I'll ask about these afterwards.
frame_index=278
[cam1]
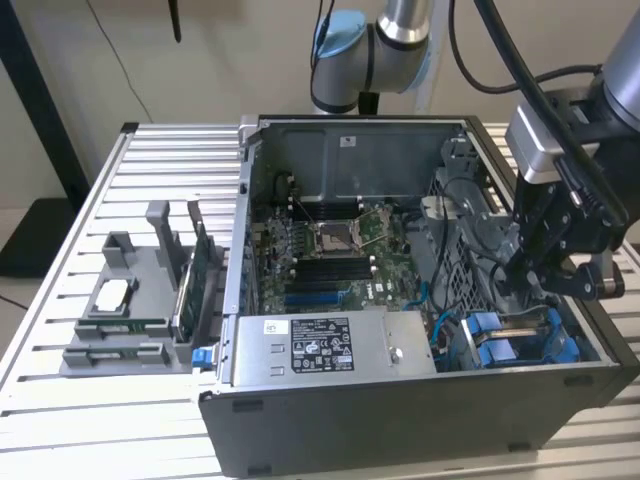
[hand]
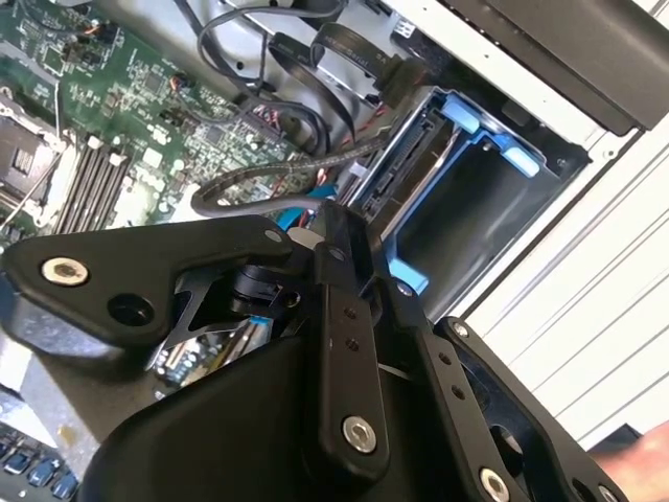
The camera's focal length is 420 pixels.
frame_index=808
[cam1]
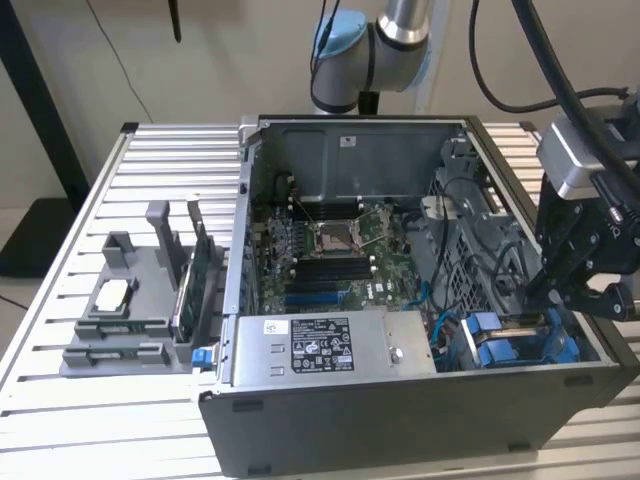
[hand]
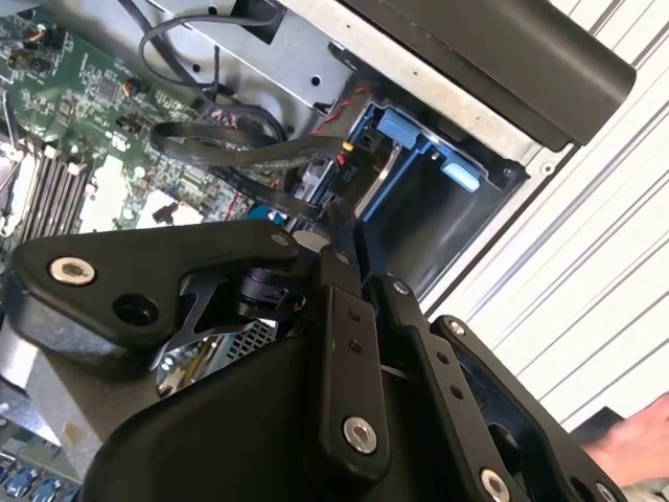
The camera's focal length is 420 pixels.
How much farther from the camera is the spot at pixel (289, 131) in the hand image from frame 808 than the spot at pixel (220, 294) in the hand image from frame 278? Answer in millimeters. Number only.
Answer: 209
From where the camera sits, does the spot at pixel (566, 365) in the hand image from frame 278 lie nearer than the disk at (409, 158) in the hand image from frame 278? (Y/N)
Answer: N
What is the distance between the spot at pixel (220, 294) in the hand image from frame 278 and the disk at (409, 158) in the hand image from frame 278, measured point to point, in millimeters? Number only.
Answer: 117
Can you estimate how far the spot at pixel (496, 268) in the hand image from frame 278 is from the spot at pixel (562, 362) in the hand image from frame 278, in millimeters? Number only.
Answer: 256
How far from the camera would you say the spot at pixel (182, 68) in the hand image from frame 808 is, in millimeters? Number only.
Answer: 305
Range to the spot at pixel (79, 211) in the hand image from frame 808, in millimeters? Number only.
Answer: 354
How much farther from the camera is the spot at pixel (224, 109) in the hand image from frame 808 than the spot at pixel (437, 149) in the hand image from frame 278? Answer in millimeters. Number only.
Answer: 117
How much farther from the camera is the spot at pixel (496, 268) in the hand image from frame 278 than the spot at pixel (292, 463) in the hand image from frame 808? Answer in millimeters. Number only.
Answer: 122
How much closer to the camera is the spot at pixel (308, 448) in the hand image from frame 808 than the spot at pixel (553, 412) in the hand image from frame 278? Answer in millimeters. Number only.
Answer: 335
